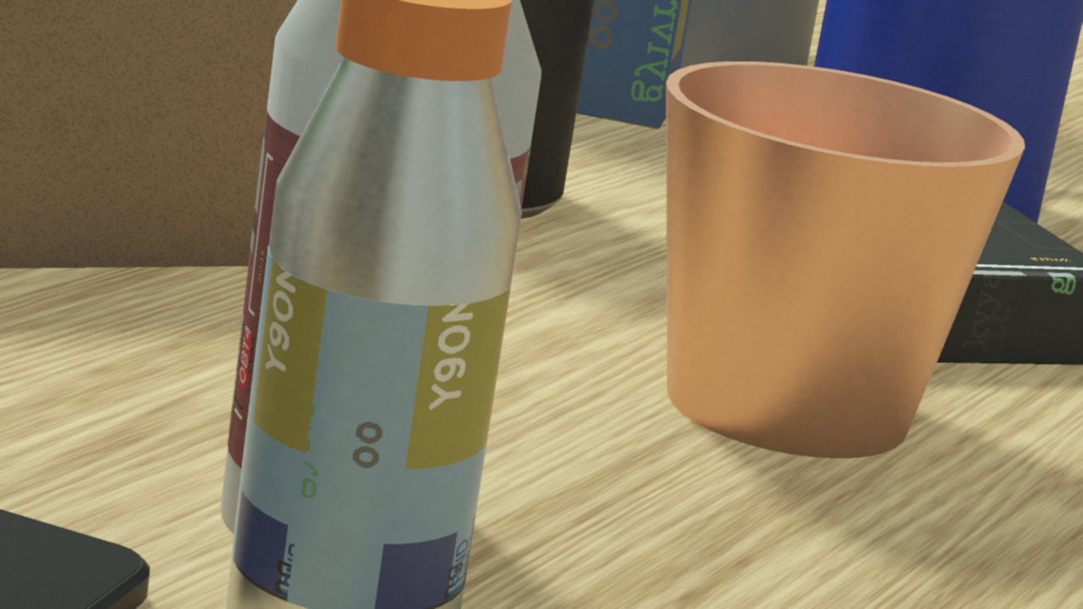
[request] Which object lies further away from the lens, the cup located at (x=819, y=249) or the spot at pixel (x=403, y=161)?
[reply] Probably the cup located at (x=819, y=249).
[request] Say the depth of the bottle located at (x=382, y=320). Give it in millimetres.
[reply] That's 438 mm.
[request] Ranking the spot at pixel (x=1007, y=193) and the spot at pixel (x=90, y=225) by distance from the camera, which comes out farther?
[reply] Looks like the spot at pixel (x=1007, y=193).
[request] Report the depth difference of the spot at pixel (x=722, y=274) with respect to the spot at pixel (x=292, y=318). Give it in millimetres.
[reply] The spot at pixel (x=722, y=274) is 151 mm farther back.
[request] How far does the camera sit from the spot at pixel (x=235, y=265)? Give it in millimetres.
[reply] Roughly 678 mm.
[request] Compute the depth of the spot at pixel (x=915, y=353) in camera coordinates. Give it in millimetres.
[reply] Depth: 604 mm.
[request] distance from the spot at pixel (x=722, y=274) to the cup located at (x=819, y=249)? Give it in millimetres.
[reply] 27 mm
